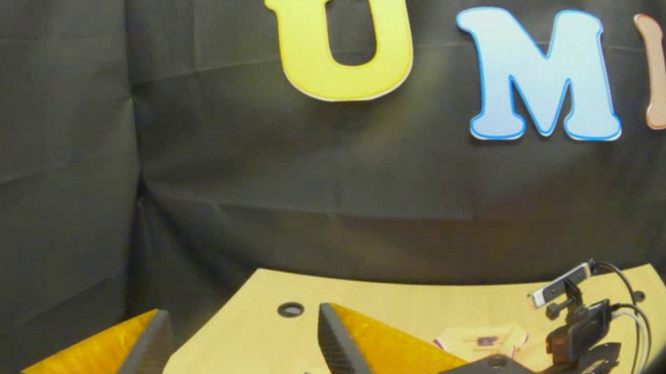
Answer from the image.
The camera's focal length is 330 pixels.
**Question:** what depth is pixel (160, 148) at
Reply in plain English.
**Answer:** Roughly 0.941 meters from the viewpoint.

**Question:** At what distance from the camera does pixel (195, 1) appear? Reply in plain English.
**Answer:** The camera is 0.836 meters from pixel (195, 1).

**Question:** Pixel (377, 318) — depth? Reply in plain English.
**Answer:** Somewhere near 0.665 meters.

**Question:** What is the distance between pixel (15, 247) and pixel (117, 27), measured point to point? Reply in plain English.
**Answer:** Roughly 0.923 meters in a straight line.

**Question:** What's the distance from my viewpoint to pixel (430, 72)? Reply in plain English.
**Answer:** It's roughly 0.718 meters from the lens.

